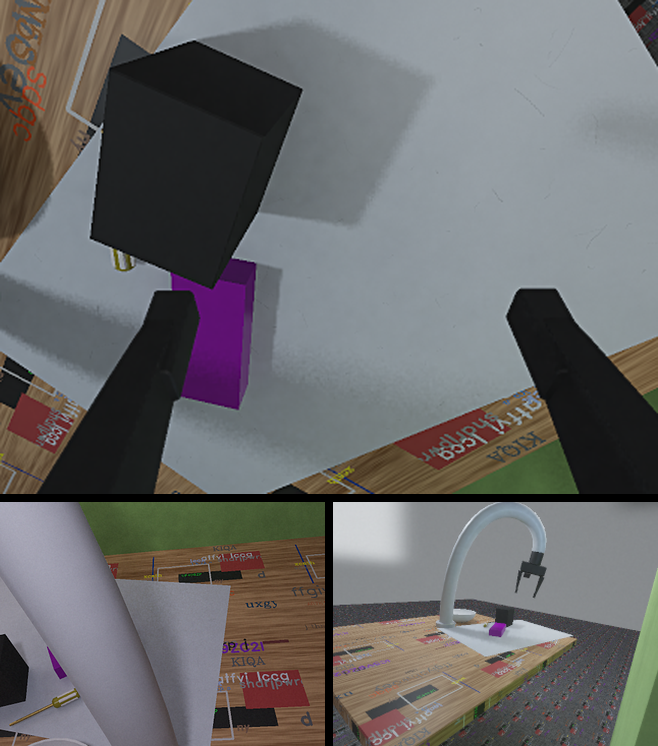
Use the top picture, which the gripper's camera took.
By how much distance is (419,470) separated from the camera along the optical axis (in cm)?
42.8

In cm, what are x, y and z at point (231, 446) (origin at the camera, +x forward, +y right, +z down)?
(45.1, -10.2, 20.6)

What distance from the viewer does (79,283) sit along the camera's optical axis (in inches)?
14.14

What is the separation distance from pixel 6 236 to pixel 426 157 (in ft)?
1.084

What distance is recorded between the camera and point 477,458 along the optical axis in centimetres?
40.7

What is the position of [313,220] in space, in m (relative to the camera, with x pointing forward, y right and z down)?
(0.300, -0.011, -0.018)

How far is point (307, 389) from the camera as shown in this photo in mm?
389

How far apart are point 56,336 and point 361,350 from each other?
28.3cm

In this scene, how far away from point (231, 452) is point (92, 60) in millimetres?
384

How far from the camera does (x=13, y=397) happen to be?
46.1 centimetres

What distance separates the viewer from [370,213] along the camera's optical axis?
29.1 cm

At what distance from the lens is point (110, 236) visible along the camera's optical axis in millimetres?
215

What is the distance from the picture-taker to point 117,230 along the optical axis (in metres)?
0.213

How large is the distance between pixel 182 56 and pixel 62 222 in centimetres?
18.8

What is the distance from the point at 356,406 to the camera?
1.285 feet

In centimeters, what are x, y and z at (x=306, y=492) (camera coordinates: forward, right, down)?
(47.5, -2.6, 26.5)
